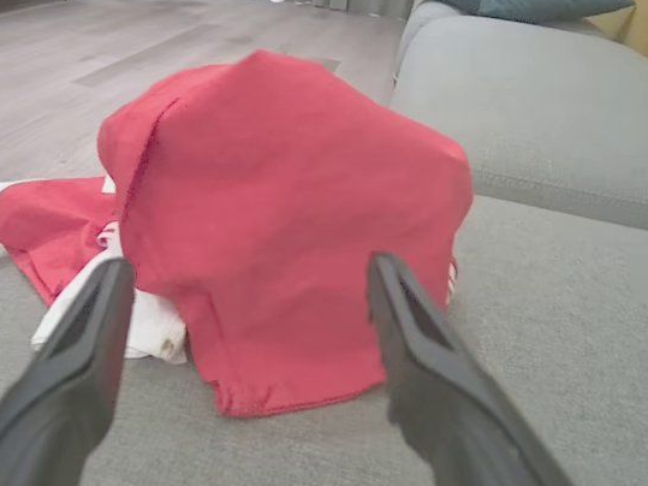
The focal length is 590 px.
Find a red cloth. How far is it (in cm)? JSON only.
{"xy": [280, 181], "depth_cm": 26.1}
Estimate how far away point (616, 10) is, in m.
1.63
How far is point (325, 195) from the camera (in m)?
0.26
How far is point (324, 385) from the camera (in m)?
0.27
